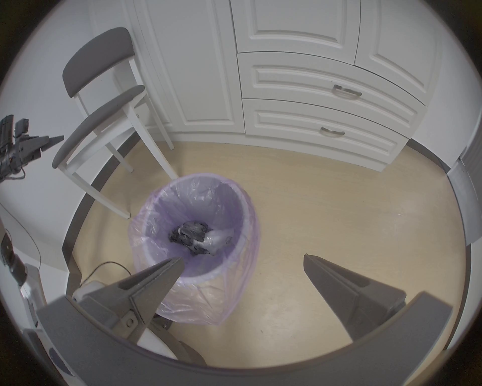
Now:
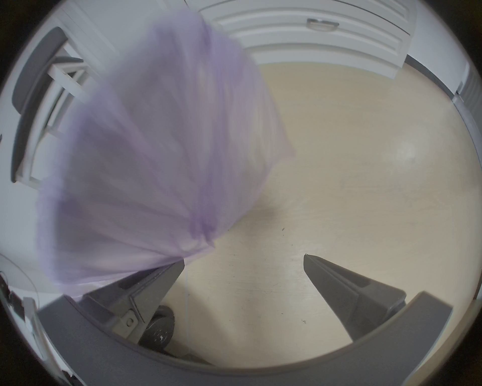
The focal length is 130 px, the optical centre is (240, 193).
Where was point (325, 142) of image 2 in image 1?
[300, 228]
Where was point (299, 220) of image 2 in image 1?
[271, 271]
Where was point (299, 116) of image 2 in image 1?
[289, 206]
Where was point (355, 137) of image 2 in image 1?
[320, 227]
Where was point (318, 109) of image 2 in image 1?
[303, 203]
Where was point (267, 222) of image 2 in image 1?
[253, 268]
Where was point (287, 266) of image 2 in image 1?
[258, 295]
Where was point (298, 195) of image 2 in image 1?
[274, 257]
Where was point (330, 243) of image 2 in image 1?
[285, 288]
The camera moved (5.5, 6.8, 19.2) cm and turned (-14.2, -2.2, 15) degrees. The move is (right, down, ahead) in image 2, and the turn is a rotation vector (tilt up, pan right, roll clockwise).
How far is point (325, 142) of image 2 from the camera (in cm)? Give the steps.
In image 1: (300, 228)
Lens distortion: too large to triangulate
Depth by eye ≈ 24.1 cm
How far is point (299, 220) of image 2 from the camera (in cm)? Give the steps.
In image 1: (271, 271)
Lens distortion: too large to triangulate
Depth by eye ≈ 21.9 cm
